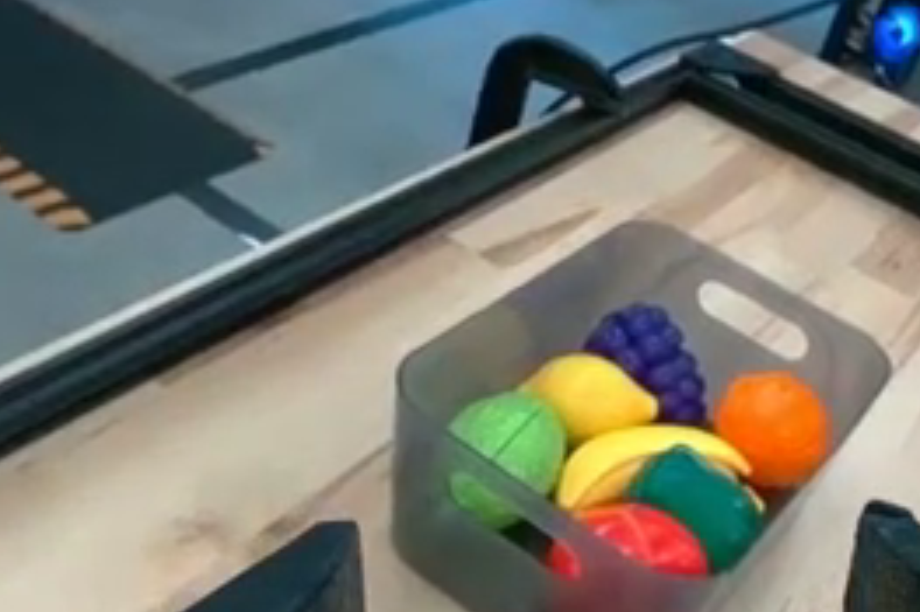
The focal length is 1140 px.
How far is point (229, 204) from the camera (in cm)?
215.7
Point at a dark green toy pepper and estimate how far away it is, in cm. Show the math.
Pixel: (687, 491)
Edges: (650, 461), (747, 546)
Span in pixels = √((747 - 650)² + (546 - 461)²) = 129 px
Real span ≈ 5.0 cm
Distance = focal length · real span / span in pixels = 1140 · 5.0 / 129 = 44.2 cm
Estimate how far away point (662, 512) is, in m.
0.435
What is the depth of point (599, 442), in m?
0.479
